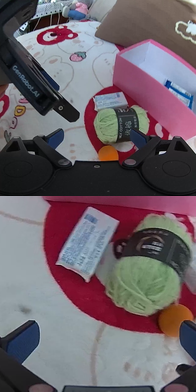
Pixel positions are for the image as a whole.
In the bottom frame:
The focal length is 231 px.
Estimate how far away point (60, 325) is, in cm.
22.0
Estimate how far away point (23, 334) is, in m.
0.114
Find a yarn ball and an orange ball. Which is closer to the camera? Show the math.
Yarn ball: at (143, 276), depth ~ 21.0 cm
Orange ball: at (172, 321), depth ~ 24.7 cm
Comparison: 21.0 < 24.7
Answer: yarn ball
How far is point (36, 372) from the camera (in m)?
0.193
